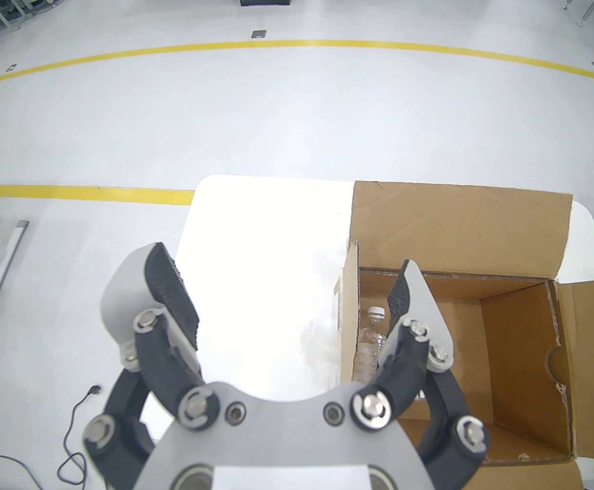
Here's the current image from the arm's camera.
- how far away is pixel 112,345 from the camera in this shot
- 101.8 cm from the camera.
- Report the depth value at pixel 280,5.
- It's about 201.3 cm away.
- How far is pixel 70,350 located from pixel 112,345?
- About 22.6 cm.
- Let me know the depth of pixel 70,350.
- 100.7 cm, roughly.
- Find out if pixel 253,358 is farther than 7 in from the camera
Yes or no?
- Yes
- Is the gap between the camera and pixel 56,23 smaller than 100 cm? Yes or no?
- No
